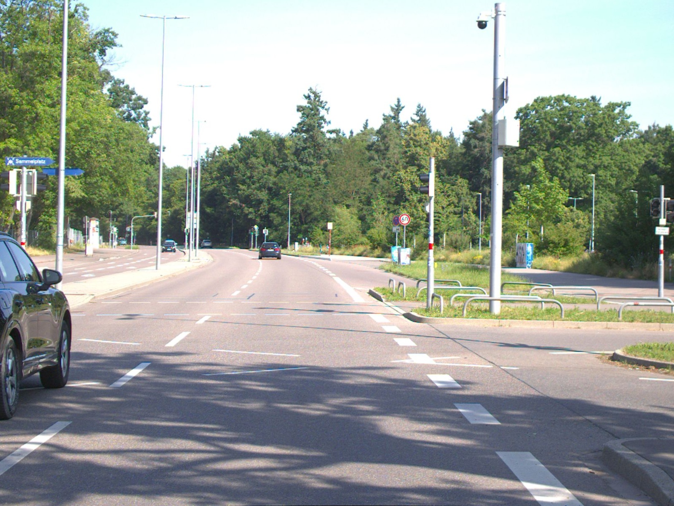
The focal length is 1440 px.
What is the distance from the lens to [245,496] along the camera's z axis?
28.2 ft

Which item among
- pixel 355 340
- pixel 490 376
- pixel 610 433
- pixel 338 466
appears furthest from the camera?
pixel 355 340

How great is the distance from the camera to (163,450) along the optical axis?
1035 centimetres

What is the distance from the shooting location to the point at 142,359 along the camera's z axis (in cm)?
1820

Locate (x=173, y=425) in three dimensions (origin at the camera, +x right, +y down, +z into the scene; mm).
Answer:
(-1333, 1398, 11783)

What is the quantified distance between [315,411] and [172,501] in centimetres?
460

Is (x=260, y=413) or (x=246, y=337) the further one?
(x=246, y=337)

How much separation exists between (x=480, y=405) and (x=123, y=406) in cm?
331

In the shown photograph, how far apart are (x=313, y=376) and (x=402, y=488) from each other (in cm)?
716

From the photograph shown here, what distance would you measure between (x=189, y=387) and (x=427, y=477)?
5798 millimetres

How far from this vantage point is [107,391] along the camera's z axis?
14232mm

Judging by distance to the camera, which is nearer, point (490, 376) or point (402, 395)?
point (402, 395)

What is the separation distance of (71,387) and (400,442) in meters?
4.77

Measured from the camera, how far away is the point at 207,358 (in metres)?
18.3

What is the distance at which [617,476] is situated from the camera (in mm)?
9639

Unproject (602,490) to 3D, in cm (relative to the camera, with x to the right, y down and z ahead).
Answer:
(165, 146, 897)

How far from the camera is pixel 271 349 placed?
65.7ft

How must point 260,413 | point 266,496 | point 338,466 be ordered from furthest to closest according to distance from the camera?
1. point 260,413
2. point 338,466
3. point 266,496

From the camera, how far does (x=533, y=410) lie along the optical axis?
43.0ft

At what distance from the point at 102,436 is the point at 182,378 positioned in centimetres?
469

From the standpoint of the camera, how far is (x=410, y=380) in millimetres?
15682

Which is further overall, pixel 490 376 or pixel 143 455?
pixel 490 376

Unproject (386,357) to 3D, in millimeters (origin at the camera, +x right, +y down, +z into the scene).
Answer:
(643, 1346, 18684)
